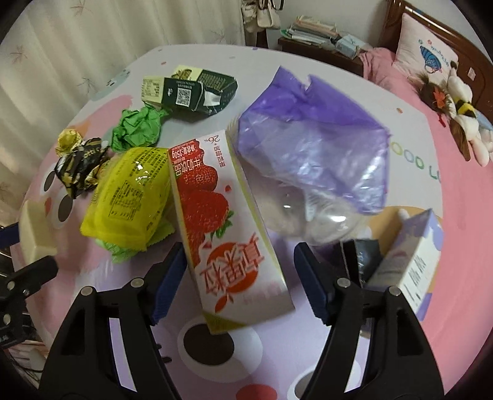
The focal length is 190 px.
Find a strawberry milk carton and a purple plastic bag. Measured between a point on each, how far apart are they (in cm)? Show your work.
Strawberry milk carton: at (228, 228), depth ≈ 10.5 cm
Purple plastic bag: at (314, 135), depth ≈ 11.1 cm
Gap in the image plane ≈ 7.7 cm
Depth gap = 11.1 - 10.5 = 0.6 cm
Total distance = √(gap in the image plane² + depth gap²) = √(7.7² + 0.6²) = 7.7 cm
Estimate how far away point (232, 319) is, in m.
0.085
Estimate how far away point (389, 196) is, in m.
0.151
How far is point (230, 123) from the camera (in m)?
0.203
